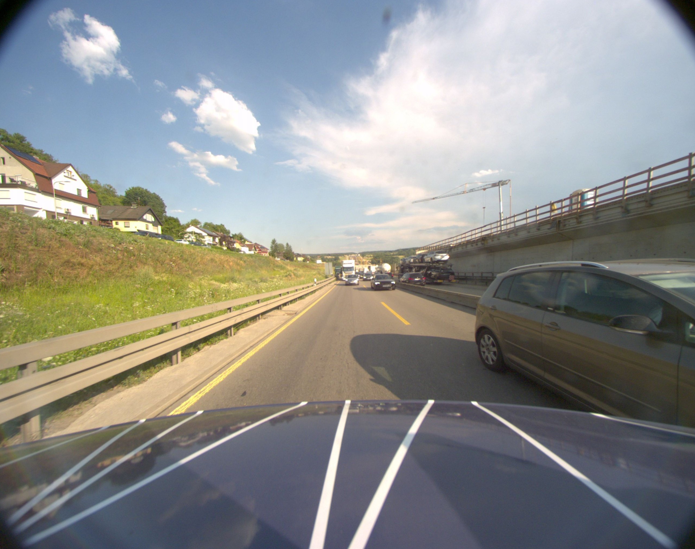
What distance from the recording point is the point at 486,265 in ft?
98.4

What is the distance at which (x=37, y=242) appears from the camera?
1309 cm

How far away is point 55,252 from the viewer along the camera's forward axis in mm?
13150

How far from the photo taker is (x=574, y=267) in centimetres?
1803

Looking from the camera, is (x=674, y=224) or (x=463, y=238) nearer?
(x=674, y=224)

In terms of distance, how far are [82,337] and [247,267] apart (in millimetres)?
44041

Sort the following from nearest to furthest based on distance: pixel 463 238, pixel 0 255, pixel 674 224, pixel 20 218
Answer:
pixel 0 255, pixel 674 224, pixel 20 218, pixel 463 238

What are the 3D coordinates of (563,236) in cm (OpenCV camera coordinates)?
(1598, -282, 1812)

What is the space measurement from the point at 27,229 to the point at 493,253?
3816 cm

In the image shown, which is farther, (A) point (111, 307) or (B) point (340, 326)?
(A) point (111, 307)

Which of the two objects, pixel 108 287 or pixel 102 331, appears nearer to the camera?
pixel 102 331

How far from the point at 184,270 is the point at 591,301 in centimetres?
2827

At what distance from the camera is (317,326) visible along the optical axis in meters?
8.03

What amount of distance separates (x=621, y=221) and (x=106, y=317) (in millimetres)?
25054

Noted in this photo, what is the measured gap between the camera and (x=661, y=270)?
1298 cm

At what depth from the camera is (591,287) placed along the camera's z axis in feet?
8.77

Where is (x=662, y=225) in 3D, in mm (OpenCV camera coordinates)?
(16390, -2521, 12761)

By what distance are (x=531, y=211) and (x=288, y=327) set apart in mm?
22680

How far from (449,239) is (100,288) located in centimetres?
3852

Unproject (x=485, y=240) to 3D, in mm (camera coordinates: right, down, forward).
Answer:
(15767, -3832, 28000)

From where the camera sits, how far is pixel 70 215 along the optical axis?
40826mm

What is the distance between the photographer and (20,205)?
34265 mm

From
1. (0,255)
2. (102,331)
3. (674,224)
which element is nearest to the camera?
(102,331)
